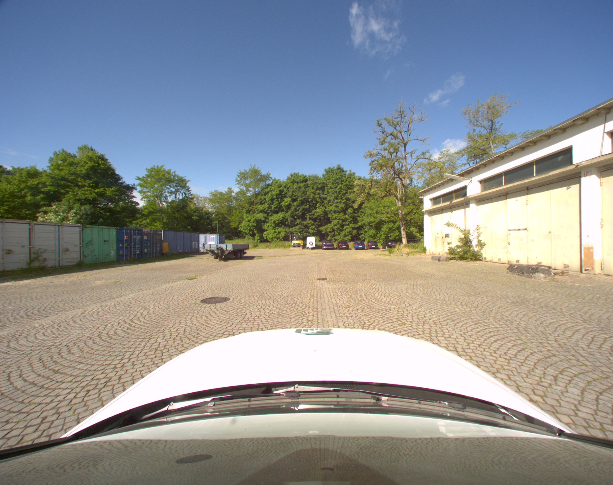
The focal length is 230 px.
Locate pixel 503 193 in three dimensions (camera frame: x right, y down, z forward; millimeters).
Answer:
(10135, -2462, 12071)

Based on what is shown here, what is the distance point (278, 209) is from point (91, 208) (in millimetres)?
29248

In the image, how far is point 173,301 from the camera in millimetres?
6137

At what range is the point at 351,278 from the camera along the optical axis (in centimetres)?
972

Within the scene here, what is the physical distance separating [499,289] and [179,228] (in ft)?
178

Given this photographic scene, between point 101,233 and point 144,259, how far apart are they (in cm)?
400

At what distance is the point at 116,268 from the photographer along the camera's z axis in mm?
14226

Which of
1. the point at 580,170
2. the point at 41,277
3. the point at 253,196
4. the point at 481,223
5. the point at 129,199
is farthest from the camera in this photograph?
the point at 253,196

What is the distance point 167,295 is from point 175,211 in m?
43.9

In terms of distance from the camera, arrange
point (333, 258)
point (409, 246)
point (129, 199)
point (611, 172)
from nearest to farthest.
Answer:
point (611, 172), point (333, 258), point (409, 246), point (129, 199)

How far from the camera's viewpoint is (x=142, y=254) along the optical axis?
63.0 ft

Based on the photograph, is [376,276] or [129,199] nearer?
[376,276]

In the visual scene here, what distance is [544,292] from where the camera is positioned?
5.90 meters

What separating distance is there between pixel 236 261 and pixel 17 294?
38.8 ft

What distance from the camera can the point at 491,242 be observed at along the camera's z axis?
1289 cm

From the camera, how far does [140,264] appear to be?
54.6 feet

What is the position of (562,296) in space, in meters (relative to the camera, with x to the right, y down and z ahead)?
(5.99, 1.30, 5.45)

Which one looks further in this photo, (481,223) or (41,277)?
(481,223)

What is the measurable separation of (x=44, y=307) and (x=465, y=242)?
19322 mm

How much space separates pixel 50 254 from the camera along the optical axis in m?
12.5

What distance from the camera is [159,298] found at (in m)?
6.60

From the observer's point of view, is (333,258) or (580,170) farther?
(333,258)

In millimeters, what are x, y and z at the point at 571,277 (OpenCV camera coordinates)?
(8712, 1204, 7650)
